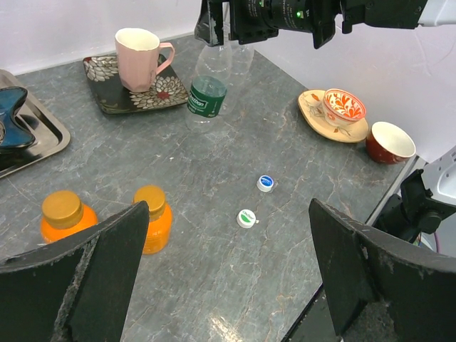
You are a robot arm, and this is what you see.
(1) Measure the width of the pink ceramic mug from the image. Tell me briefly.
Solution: roughly 12 cm
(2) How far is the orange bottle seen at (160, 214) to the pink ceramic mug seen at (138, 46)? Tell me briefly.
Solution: About 39 cm, straight-line.
